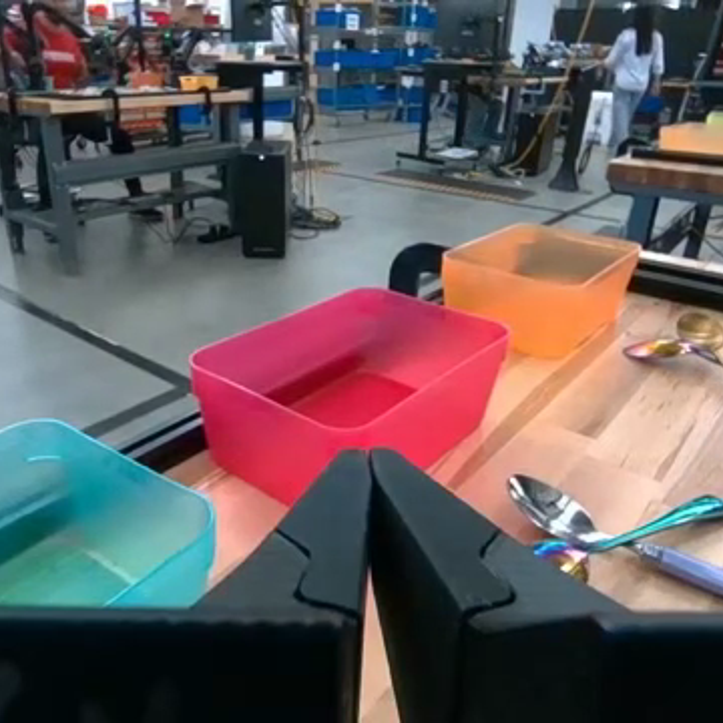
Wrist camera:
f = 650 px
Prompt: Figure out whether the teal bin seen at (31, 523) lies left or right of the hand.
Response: Left, no doubt.

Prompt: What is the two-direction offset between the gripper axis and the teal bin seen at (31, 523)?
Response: You'd move 146 mm left and 121 mm down.

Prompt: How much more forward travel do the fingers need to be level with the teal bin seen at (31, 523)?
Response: Still 169 mm.

